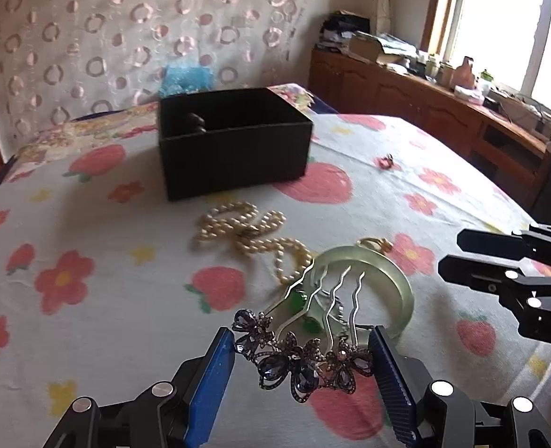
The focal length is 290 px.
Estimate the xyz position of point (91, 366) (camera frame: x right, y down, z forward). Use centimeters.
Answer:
(-10.4, 7.3, 12.1)

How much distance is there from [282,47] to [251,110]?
200.8cm

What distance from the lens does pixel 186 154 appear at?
0.21 metres

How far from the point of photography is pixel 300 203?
24.0cm

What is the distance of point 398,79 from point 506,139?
688mm

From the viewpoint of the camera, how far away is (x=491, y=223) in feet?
0.82

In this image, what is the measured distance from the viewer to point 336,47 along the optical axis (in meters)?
1.88

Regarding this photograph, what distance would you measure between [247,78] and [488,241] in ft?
7.10

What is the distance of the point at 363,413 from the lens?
11.4 cm

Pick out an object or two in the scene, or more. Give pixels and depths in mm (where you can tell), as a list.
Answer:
- pale green bangle (378, 278)
- hair comb (303, 363): 101 mm
- black open box (232, 142): 218 mm
- wooden sideboard (444, 113): 1182 mm
- pearl necklace (246, 231)

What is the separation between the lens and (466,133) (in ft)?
3.60

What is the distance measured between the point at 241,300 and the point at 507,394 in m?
0.18

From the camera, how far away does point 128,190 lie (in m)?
0.24

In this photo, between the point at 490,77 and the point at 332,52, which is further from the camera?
the point at 332,52

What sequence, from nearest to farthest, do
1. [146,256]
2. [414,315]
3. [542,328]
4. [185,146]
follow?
[542,328]
[414,315]
[146,256]
[185,146]

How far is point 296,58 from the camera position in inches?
79.90

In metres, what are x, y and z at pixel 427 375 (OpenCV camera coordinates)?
(0.048, 0.047, 0.074)

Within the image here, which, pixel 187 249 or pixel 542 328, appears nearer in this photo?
pixel 542 328
